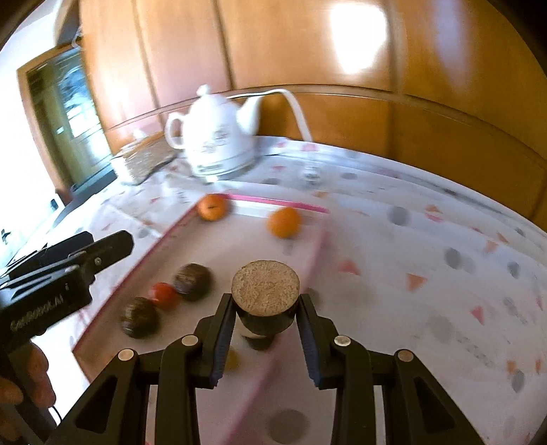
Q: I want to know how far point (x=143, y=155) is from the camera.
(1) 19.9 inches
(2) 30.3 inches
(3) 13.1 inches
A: 1
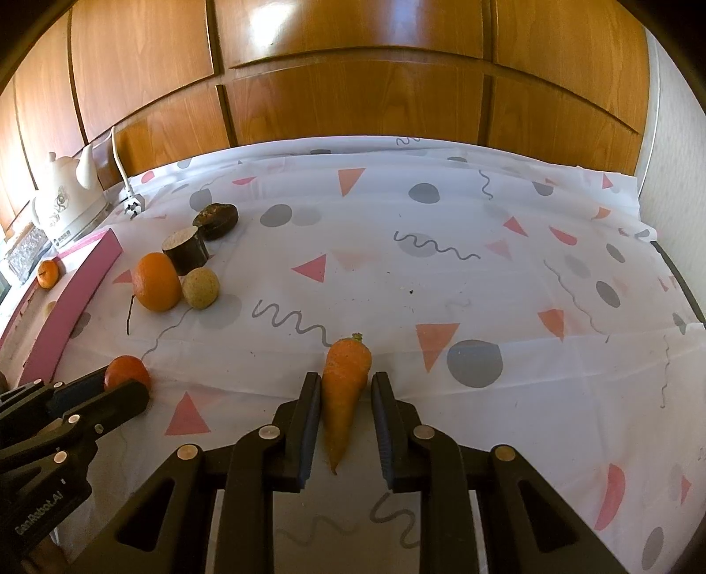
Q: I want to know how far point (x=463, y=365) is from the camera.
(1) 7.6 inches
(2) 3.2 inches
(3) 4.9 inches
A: 3
